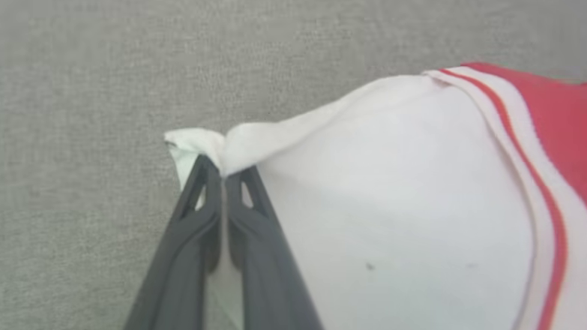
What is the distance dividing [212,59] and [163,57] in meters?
0.032

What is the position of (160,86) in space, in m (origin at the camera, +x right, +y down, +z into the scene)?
(-0.081, -0.048, 0.214)

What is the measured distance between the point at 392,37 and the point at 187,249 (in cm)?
21.4

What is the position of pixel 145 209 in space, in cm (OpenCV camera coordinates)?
(-7.9, 2.4, 19.0)

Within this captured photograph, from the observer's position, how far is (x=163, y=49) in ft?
0.733

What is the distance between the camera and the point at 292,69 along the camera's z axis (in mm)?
225

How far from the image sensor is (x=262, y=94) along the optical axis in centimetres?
21.8

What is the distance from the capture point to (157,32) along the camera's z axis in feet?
0.749

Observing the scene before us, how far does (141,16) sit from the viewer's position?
0.762 feet

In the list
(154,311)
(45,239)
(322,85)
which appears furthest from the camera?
(322,85)

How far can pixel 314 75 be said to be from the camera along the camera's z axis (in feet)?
0.739

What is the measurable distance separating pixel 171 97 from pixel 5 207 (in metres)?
0.110

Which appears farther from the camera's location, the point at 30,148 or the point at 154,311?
the point at 30,148

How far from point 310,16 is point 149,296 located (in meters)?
0.220

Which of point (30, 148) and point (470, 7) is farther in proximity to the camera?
point (470, 7)

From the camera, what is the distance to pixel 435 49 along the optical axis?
241 mm

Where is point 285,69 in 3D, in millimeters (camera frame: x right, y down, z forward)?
(-5, -59, 225)

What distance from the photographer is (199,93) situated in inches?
8.44

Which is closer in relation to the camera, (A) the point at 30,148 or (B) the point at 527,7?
(A) the point at 30,148

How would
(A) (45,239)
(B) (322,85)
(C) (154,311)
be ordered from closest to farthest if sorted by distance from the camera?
1. (C) (154,311)
2. (A) (45,239)
3. (B) (322,85)

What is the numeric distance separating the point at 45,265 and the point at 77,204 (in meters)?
0.034

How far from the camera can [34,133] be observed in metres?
0.197

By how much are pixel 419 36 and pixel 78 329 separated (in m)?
0.257
